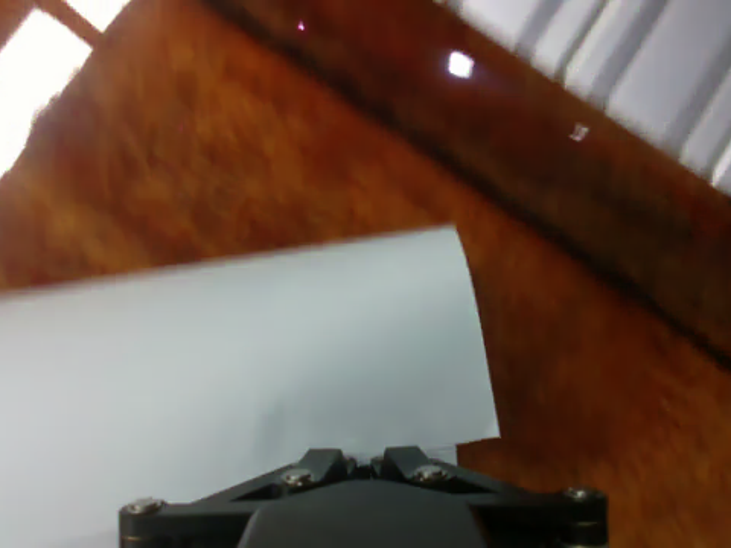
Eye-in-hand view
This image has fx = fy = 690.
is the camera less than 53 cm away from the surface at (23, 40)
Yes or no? yes
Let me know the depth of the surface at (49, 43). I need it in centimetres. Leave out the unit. 23.7
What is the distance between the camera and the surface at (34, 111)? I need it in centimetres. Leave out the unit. 23.9
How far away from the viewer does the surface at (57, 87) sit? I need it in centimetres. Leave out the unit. 23.8
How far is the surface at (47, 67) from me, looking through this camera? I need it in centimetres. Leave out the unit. 23.8
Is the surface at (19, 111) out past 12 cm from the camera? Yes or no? yes
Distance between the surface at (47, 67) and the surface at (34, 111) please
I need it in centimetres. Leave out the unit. 1.6
